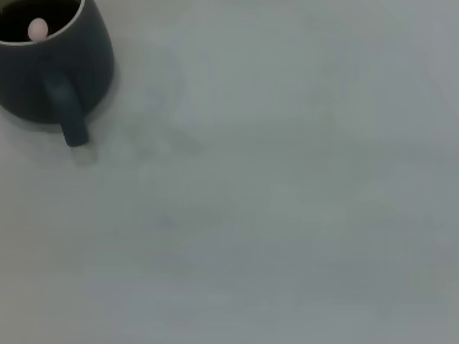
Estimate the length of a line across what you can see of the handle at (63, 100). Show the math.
Physical size ≈ 5.9 cm
Opposite edges: (49, 66), (82, 144)
Size in the image = √((82 − 49)² + (144 − 66)²) = 85 px
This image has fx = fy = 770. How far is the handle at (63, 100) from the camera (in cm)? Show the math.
Depth = focal length × physical size ÷ size in the image = 770 × 5.9 ÷ 85 = 53.4 cm
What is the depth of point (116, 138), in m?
0.565
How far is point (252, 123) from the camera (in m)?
0.572
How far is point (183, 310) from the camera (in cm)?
50.0
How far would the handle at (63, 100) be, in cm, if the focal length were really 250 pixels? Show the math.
Depth = focal length × physical size ÷ size in the image = 250 × 5.9 ÷ 85 = 17.4 cm
